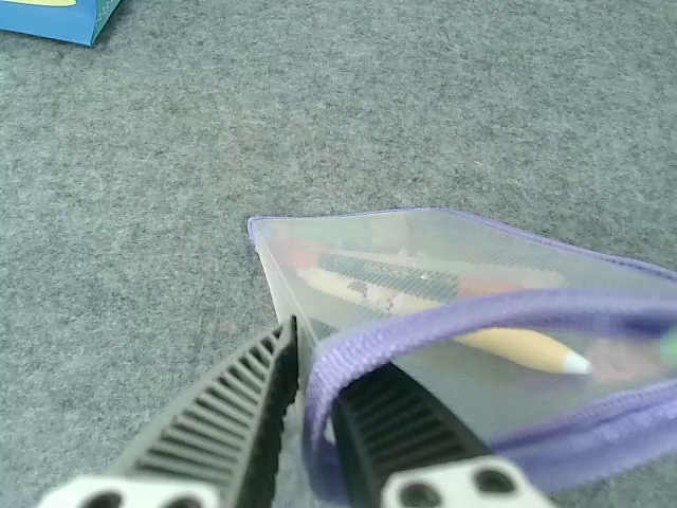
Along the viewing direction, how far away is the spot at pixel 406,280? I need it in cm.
~24.6 centimeters
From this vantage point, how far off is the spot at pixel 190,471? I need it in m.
~0.080 meters
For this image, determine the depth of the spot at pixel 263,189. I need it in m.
~0.311 meters
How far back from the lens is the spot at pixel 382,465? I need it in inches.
~3.3 inches
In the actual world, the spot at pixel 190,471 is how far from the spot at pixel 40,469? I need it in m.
~0.218 meters
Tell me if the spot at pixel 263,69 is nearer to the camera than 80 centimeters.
yep
